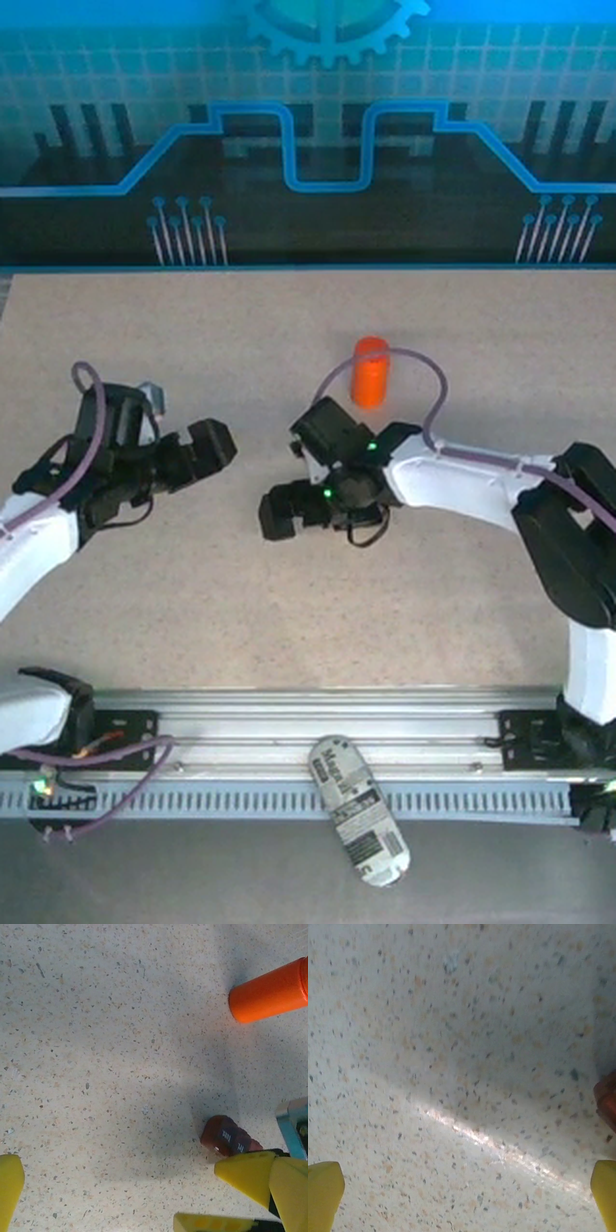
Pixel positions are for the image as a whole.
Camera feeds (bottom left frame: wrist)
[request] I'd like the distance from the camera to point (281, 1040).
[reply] 0.408 meters.
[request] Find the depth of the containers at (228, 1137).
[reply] 0.282 meters.
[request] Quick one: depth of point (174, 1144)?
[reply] 0.265 meters.
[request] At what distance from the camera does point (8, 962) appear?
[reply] 0.186 meters.
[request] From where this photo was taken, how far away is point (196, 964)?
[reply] 0.307 meters.
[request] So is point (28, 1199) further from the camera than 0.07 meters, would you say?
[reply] Yep.
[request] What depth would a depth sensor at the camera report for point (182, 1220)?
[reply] 0.181 meters.
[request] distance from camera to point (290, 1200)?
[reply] 0.085 meters.
